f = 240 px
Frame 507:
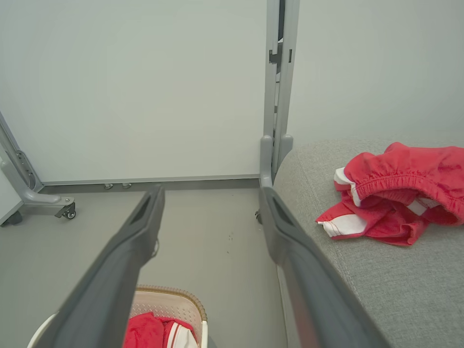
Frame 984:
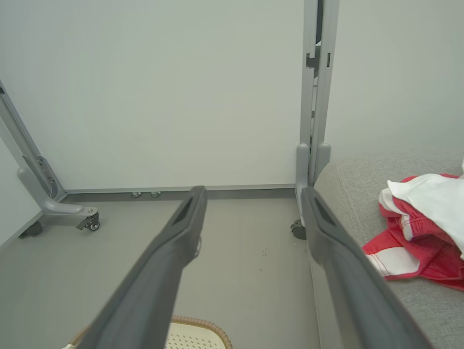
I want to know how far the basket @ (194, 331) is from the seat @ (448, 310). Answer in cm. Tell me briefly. roughly 38.5 cm
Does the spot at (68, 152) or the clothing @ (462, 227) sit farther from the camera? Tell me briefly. The spot at (68, 152) lies farther out.
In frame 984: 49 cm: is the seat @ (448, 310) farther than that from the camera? no
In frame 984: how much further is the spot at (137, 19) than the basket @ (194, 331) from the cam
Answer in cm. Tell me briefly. Looks like 20.3 cm.
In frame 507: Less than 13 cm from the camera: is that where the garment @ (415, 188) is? no
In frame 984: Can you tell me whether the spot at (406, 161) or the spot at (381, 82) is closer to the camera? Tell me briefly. The spot at (406, 161), by the look of it.
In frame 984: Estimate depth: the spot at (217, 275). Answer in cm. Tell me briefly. Approximately 66.7 cm.
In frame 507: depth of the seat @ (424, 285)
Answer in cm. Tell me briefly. It's roughly 25.7 cm from the lens.
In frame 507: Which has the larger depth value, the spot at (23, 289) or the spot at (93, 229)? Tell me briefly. I'd go with the spot at (93, 229).
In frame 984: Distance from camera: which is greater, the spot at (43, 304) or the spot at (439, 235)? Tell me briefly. The more distant is the spot at (43, 304).
